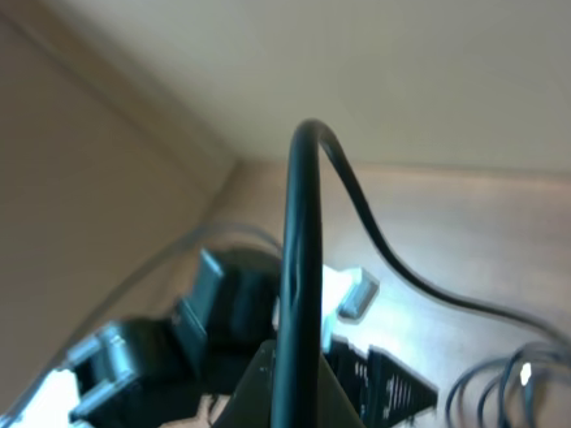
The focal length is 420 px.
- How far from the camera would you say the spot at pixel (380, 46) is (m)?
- 0.521 m
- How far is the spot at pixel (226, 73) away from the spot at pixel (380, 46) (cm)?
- 34.0 cm
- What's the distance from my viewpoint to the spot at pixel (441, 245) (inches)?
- 24.4 in
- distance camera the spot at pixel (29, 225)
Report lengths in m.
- 0.805 m
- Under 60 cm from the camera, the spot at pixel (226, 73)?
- No
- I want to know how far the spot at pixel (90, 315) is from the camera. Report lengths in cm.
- 90.2 cm
